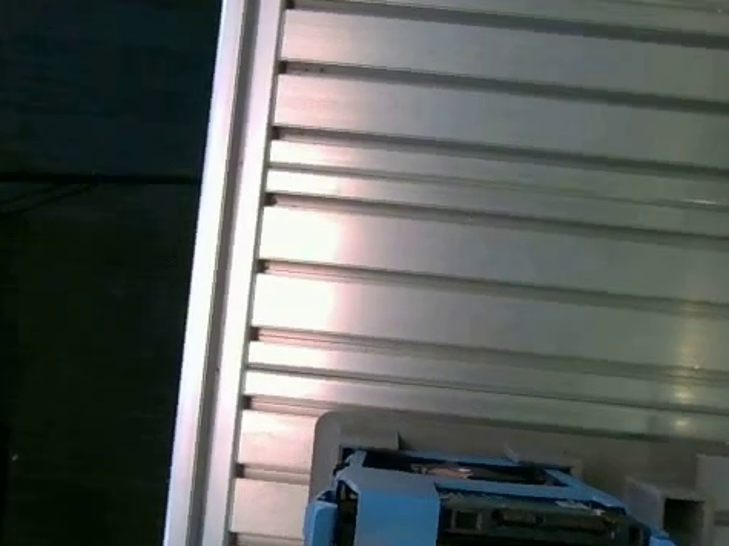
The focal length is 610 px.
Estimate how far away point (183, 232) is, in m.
1.162
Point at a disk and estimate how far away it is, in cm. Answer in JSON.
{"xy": [487, 519], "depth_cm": 19.6}
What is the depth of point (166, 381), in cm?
115.1
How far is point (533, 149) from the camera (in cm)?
35.3
